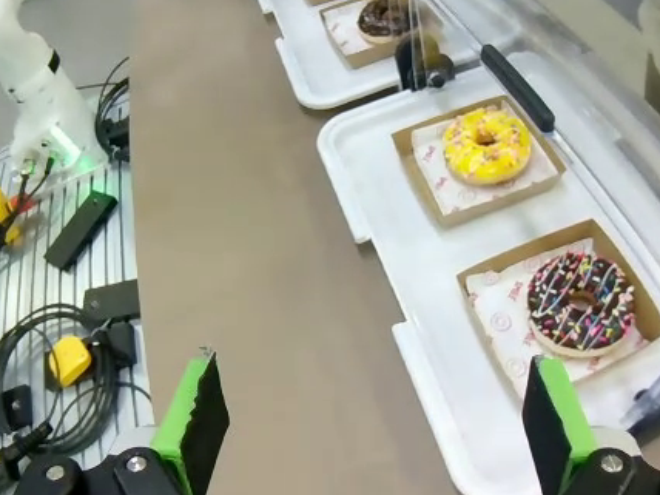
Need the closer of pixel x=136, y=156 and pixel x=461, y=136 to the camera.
pixel x=461, y=136

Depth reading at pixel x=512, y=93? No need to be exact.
363 mm

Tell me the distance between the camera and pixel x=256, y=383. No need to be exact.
507 mm

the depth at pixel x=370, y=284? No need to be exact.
537 mm

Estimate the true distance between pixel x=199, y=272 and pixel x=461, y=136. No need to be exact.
315 mm

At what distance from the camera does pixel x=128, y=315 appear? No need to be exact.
755 mm

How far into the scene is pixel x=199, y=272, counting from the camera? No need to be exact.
594 mm

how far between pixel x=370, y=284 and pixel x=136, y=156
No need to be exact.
393 mm

